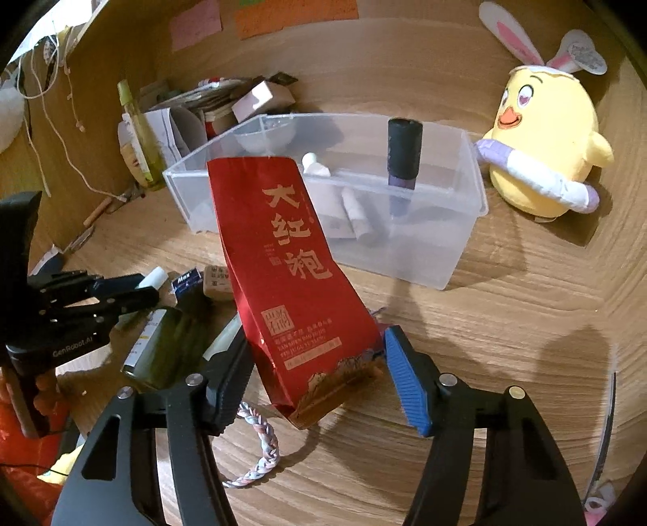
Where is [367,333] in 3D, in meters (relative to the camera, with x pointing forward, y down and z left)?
(0.108, 0.029, -0.022)

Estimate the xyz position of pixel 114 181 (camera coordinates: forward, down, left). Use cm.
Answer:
(37.6, -18.6, 44.0)

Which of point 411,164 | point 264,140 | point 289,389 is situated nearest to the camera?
point 289,389

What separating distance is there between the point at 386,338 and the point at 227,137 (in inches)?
10.45

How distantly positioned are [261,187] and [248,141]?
21.8 cm

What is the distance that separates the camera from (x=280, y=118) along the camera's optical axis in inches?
10.66

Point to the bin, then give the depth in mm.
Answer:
[431,239], 135 mm

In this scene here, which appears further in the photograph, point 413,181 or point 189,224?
point 189,224

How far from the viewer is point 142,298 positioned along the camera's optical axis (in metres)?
0.167

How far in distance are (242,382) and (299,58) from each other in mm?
420

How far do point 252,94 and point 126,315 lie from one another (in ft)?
1.074

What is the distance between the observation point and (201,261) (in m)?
0.216

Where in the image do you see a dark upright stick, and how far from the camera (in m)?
(402,162), 0.166 m

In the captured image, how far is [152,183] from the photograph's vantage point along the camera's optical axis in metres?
0.354

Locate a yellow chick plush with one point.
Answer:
[545, 142]

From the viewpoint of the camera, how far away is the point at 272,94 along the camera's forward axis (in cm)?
28.5

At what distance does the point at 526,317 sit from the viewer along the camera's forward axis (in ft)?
0.443

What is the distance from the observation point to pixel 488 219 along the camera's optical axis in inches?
8.25

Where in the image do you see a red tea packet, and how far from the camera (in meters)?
(283, 263), 0.104 meters

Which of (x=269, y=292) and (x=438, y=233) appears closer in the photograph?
(x=269, y=292)

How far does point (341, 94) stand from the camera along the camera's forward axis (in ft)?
1.031

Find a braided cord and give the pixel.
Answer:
[263, 441]
